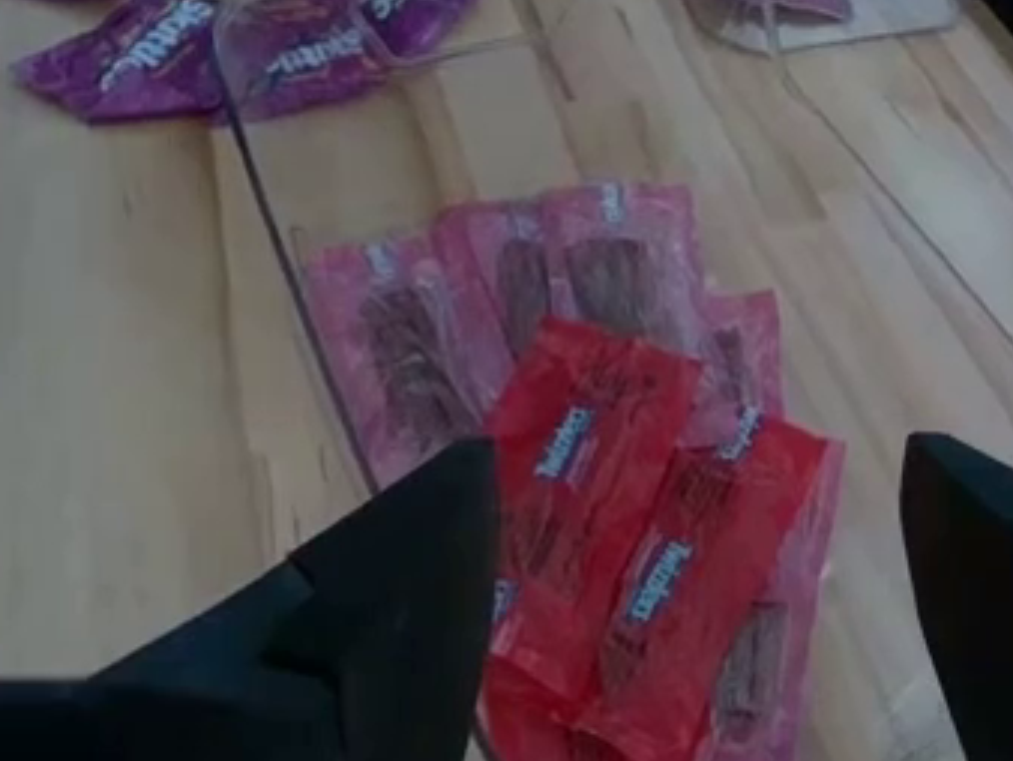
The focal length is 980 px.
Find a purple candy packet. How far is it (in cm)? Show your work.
Pixel: (130, 73)
Endpoints: (18, 61), (210, 48)
Span in pixels = sqrt((210 - 18)^2 + (61 - 48)^2) = 192 px
Physical span ≈ 7.2 cm
Distance = focal length * physical span / span in pixels = 980 * 7.2 / 192 = 36.8 cm
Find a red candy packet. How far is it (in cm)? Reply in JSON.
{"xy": [594, 405], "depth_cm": 29.7}
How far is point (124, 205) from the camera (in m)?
0.344
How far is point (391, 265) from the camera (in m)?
0.341
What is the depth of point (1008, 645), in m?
0.079
